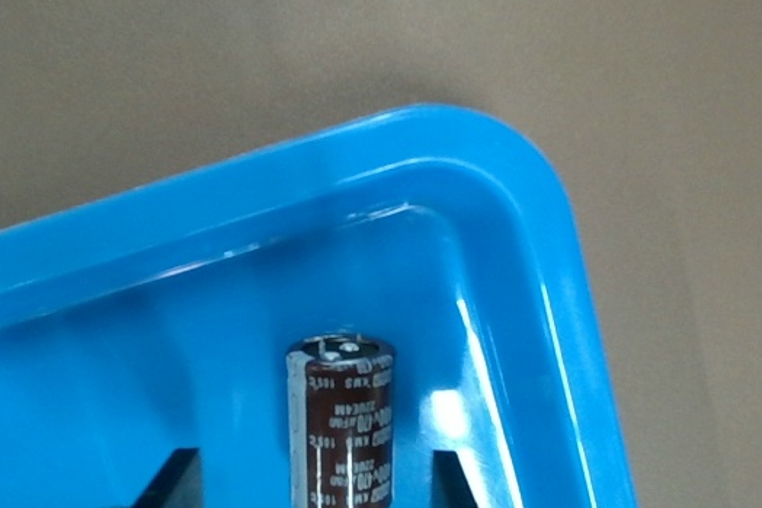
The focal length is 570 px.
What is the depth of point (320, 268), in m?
0.17
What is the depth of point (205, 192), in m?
0.13
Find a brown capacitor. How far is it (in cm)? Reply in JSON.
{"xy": [346, 427], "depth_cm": 14.3}
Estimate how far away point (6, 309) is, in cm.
14.9
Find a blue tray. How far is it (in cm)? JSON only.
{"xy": [566, 291], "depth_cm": 13.9}
